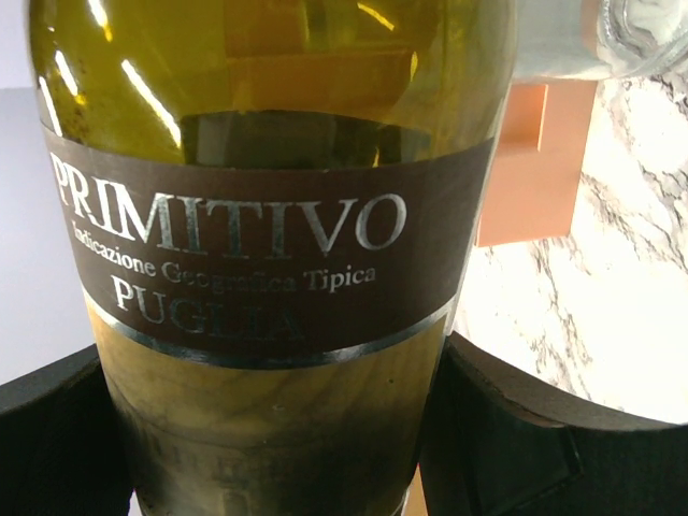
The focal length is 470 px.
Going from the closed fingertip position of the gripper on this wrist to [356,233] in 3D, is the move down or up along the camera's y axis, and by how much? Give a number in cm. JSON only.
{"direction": "up", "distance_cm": 2.4}

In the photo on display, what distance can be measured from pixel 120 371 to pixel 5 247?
28.45 inches

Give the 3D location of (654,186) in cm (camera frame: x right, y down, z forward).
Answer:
(21.5, -5.0, 34.1)

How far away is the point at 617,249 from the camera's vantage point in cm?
38.1

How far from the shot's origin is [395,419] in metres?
0.083

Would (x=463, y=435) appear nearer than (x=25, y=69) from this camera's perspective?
Yes

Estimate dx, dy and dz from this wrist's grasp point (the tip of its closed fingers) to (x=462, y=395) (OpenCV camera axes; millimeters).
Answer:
(43, 6, -54)

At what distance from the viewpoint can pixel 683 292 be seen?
33.0 cm

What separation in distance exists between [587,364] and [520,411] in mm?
410

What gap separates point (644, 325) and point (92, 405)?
0.390 metres

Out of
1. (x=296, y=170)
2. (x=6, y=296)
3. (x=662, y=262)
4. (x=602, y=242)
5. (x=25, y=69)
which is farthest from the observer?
(x=25, y=69)

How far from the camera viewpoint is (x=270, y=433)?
70 mm

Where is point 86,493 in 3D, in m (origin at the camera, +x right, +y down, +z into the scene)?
(-0.051, 0.046, 0.086)

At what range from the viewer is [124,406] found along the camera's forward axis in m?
0.079

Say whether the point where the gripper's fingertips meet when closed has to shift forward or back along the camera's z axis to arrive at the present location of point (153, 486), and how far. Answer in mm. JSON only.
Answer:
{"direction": "back", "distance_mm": 63}

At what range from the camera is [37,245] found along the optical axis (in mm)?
642

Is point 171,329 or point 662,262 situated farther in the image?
point 662,262

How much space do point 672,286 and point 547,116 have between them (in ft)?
0.502

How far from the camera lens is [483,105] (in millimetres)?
67

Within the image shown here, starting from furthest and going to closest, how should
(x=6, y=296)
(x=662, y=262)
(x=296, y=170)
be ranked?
1. (x=6, y=296)
2. (x=662, y=262)
3. (x=296, y=170)

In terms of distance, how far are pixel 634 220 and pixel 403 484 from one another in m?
0.336

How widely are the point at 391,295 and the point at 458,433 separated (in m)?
0.047

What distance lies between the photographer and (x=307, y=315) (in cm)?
6.1

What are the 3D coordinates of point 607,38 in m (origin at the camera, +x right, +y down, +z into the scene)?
(0.187, -0.157, 0.347)

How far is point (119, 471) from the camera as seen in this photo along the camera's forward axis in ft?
0.335

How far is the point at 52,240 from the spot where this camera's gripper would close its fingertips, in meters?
0.648

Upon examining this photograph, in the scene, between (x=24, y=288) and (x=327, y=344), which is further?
(x=24, y=288)
